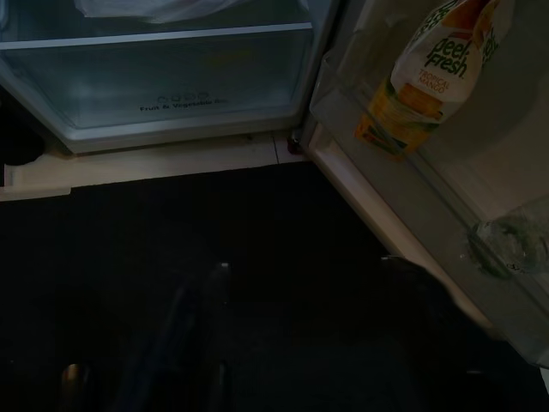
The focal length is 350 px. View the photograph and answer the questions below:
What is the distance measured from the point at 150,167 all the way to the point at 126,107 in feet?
0.46

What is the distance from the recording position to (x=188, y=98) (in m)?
0.63

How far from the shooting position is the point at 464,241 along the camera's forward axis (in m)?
0.39

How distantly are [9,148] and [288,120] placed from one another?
0.56 metres

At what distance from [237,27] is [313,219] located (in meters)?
0.39

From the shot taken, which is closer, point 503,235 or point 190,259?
point 503,235

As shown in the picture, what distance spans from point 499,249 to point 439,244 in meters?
0.09

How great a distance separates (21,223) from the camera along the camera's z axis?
65.9cm

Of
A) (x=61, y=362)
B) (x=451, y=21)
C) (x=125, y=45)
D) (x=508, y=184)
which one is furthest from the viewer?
(x=61, y=362)

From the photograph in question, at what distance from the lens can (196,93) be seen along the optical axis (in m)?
0.62

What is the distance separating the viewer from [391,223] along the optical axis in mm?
645

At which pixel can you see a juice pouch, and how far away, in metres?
(425, 74), 0.280 metres

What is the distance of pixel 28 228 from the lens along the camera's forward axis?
658 millimetres

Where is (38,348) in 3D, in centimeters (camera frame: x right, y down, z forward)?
(-41.3, 25.3, 60.5)

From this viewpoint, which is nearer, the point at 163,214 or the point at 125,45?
the point at 125,45

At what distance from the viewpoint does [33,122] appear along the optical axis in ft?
1.88

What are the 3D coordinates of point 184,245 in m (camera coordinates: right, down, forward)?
(-0.175, 0.082, 0.679)

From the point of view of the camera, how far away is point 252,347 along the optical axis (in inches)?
25.14
